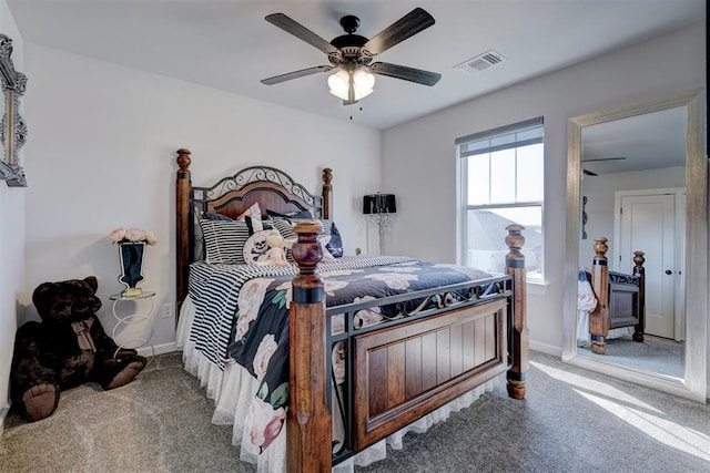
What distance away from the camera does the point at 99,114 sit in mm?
2760

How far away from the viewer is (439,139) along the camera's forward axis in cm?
398

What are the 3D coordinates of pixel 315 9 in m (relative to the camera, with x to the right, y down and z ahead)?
(-0.25, -1.43, 2.09)

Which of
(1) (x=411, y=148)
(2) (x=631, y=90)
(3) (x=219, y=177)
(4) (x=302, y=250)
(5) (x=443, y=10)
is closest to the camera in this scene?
(4) (x=302, y=250)

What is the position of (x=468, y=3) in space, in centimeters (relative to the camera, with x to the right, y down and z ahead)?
(71, -145, 207)

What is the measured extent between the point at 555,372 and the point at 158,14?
3.87 meters

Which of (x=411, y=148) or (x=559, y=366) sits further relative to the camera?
(x=411, y=148)

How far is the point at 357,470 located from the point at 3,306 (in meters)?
2.23

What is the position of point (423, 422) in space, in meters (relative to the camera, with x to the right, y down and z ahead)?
(0.36, 0.99, 1.77)

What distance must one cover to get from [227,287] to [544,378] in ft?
7.89

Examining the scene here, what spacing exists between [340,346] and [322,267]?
109 cm

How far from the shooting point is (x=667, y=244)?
2.43 meters

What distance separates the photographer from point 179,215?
305 cm

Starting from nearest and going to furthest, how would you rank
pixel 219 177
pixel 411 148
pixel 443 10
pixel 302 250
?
pixel 302 250, pixel 443 10, pixel 219 177, pixel 411 148

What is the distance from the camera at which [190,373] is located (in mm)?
2584

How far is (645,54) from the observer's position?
2.48 meters

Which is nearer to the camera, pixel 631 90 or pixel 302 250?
pixel 302 250

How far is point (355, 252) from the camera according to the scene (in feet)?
14.4

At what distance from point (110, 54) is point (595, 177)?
409 cm

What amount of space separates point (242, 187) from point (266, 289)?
199 centimetres

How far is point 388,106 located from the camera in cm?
381

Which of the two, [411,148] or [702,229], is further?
[411,148]

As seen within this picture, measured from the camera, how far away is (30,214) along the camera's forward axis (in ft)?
8.21
